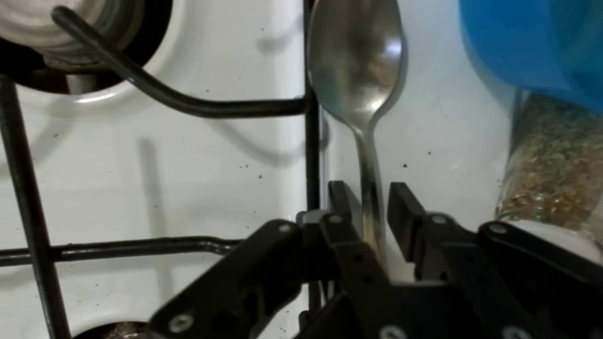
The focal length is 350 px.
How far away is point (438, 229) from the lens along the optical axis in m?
0.123

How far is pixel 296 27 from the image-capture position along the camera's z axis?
173 mm

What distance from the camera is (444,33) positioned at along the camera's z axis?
0.163 meters

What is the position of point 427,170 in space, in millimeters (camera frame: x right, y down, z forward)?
(63, 0, 178)

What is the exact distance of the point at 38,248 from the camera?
0.133 metres

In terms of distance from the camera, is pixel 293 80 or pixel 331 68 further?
pixel 293 80

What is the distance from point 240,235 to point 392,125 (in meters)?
0.103

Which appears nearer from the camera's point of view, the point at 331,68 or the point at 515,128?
the point at 331,68

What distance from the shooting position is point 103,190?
181 millimetres

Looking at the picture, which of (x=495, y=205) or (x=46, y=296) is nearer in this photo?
(x=46, y=296)

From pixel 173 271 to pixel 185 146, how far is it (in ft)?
0.240

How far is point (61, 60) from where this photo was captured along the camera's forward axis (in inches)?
6.78

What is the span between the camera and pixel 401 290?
93 millimetres

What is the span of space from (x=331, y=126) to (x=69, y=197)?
0.461 ft

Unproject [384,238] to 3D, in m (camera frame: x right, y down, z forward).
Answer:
(0.043, 0.036, 0.184)

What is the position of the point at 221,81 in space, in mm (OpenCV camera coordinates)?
(-42, -45, 176)

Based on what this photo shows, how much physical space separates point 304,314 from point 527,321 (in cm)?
13.6

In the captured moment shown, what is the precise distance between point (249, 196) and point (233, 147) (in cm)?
2.9

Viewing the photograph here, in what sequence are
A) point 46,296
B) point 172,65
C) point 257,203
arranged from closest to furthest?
point 46,296 → point 172,65 → point 257,203

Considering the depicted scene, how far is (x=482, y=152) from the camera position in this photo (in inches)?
7.08

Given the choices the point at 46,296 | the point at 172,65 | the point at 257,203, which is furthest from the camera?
the point at 257,203

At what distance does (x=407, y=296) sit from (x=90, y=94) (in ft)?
0.548

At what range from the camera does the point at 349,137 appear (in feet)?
0.549
